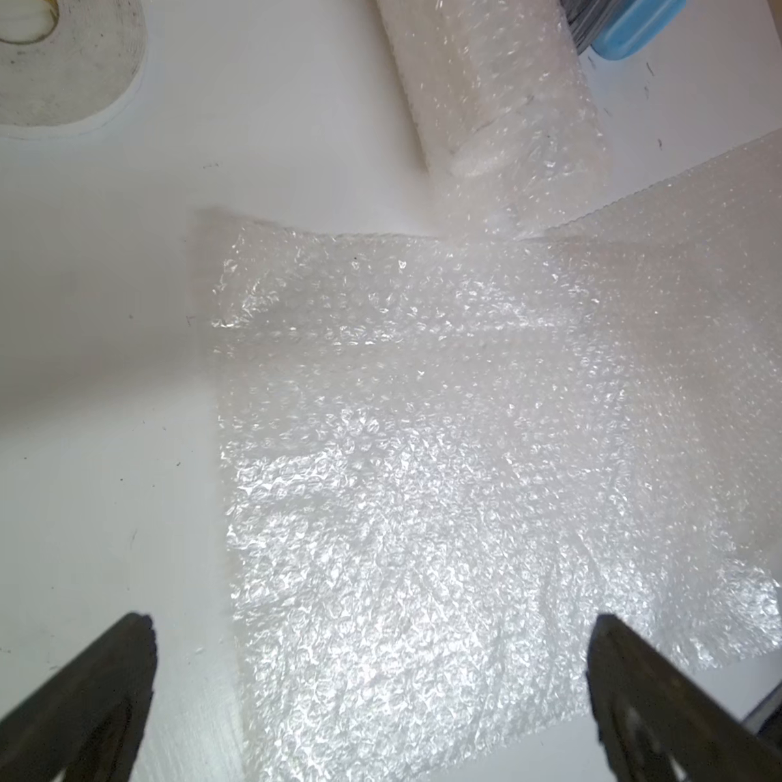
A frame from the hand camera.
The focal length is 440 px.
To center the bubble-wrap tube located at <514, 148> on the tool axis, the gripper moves 8.4 cm right and 9.0 cm up.
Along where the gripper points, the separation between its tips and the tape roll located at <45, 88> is 19.7 cm.
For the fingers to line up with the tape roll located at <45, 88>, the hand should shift 16.4 cm left.
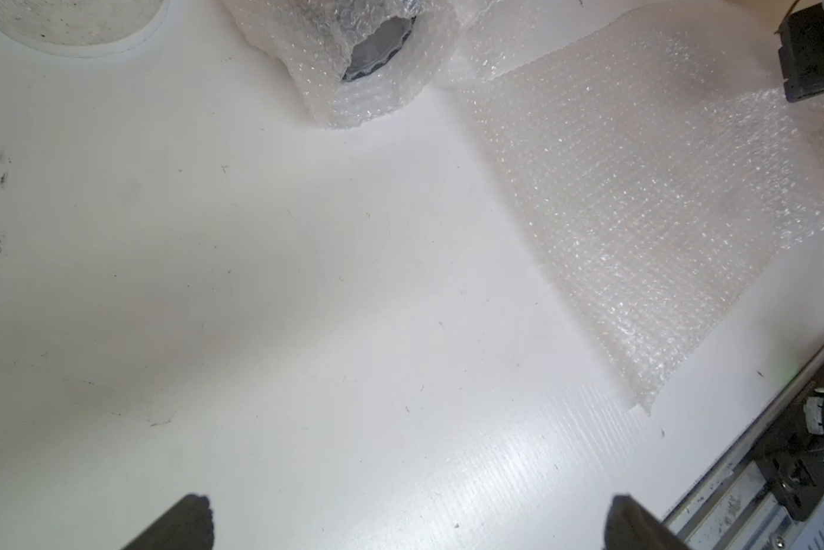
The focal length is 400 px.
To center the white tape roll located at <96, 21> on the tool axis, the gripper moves 21.6 cm left and 11.9 cm up.
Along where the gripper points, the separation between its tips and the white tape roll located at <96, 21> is 26.2 cm.
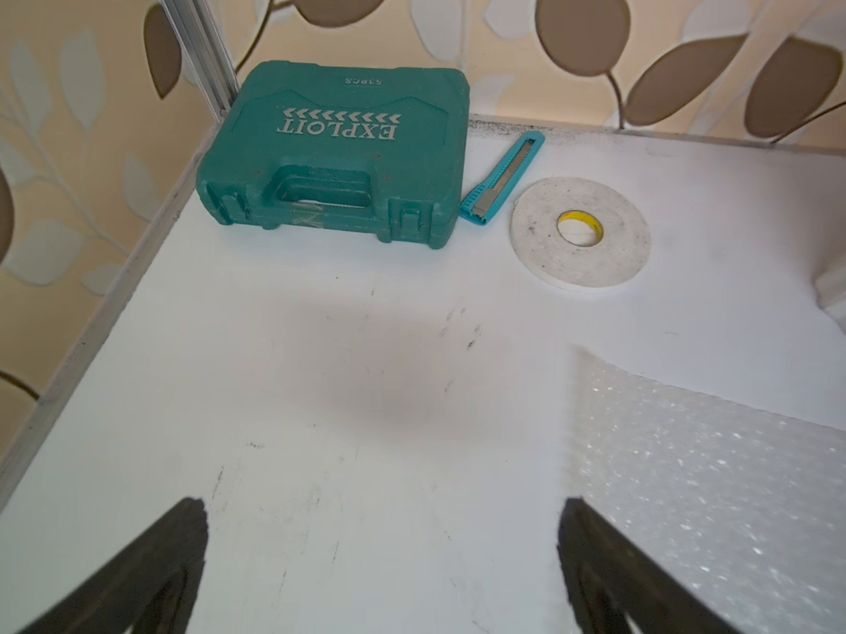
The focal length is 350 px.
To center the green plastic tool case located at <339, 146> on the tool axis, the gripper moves 4.0 cm left and 7.0 cm up.
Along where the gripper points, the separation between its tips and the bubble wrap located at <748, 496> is 9.5 cm.
